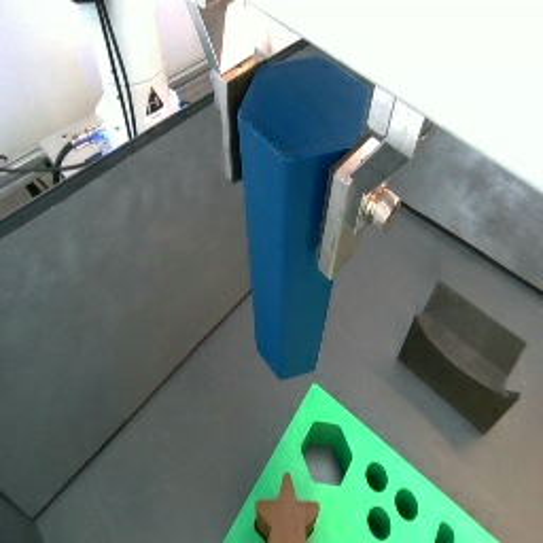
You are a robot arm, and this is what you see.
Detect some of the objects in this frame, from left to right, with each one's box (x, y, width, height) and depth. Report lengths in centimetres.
green board with holes: [225, 384, 271, 159]; 32.4 cm
brown star-shaped peg: [255, 473, 63, 70]; 27.0 cm
black curved block: [399, 284, 127, 149]; 45.5 cm

